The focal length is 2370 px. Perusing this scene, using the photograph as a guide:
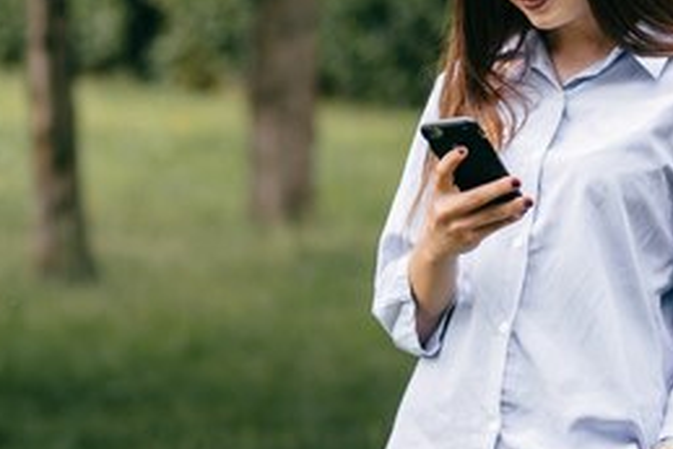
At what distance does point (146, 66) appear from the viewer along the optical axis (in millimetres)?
22832

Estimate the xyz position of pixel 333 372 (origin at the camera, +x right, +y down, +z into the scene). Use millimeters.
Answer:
(-10, 612, 9836)

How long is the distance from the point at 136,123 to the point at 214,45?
275 cm

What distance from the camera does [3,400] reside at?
29.4ft

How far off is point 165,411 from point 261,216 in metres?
4.69

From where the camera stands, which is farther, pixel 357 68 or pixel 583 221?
pixel 357 68

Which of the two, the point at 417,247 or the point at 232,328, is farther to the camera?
the point at 232,328

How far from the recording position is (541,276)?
131 inches

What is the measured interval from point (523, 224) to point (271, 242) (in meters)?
9.76

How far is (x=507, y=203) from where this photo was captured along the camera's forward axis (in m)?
3.23

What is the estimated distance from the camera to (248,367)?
9.91 meters

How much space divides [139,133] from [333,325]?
307 inches

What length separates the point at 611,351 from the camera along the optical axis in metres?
3.29

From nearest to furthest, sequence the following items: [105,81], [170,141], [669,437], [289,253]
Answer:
1. [669,437]
2. [289,253]
3. [170,141]
4. [105,81]

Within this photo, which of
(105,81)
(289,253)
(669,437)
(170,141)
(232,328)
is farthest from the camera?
(105,81)

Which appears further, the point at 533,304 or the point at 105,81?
the point at 105,81

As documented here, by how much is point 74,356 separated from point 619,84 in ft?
22.0

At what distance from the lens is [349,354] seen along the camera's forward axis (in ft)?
33.5

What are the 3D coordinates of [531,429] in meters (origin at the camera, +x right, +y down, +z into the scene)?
(0.27, 0.29, 3.33)

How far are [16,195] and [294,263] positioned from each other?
3.22m

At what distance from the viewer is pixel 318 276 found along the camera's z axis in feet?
39.6

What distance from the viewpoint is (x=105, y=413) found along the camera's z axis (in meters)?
8.85

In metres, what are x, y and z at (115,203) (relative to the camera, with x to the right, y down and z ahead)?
(-1.38, -0.13, 14.82)
